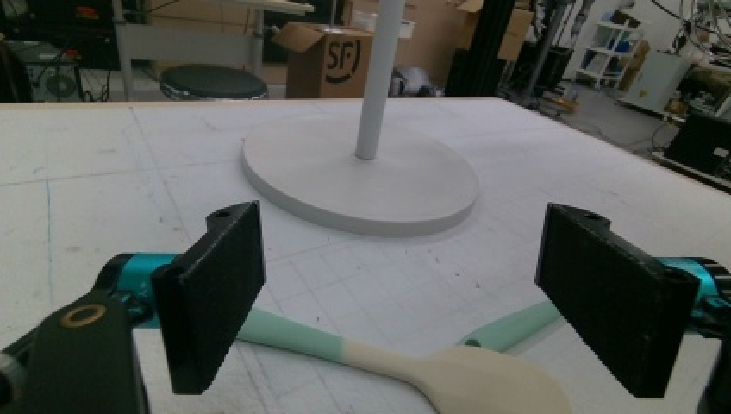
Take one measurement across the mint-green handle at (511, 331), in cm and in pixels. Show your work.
Physical size ≈ 1.4 cm
Endpoints: (504, 318), (517, 342)
Size in the image = √((517 - 504)² + (342 - 318)²) = 27 px
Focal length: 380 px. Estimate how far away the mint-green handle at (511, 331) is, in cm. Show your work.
Depth = focal length · physical size / size in the image = 380 · 1.4 / 27 = 19.7 cm
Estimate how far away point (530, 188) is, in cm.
37.2
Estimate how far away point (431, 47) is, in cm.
297.8
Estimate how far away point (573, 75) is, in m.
4.36
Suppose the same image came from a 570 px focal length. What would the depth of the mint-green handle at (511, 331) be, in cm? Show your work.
Depth = focal length · physical size / size in the image = 570 · 1.4 / 27 = 29.6 cm
